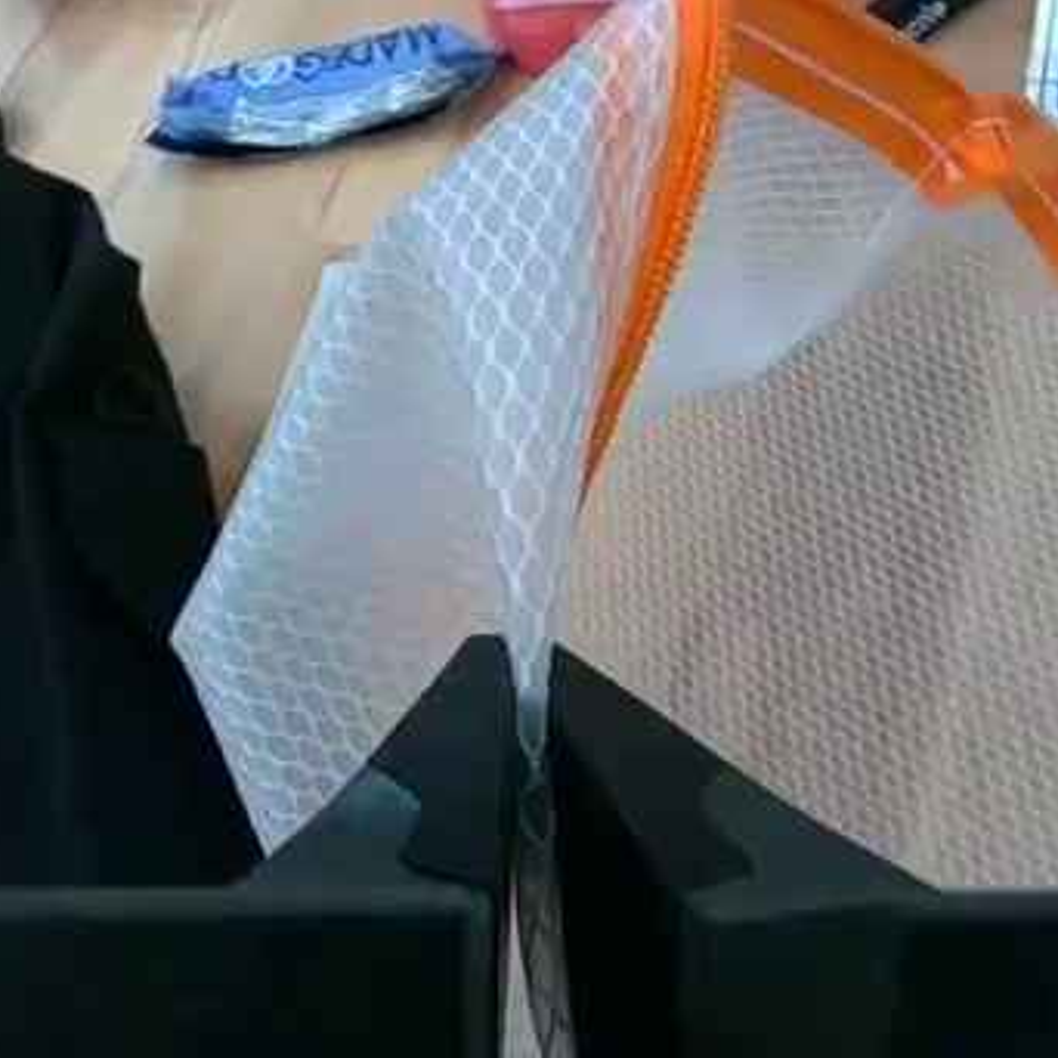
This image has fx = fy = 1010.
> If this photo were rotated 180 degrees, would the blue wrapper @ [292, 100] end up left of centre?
no
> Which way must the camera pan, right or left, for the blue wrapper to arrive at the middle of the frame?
left
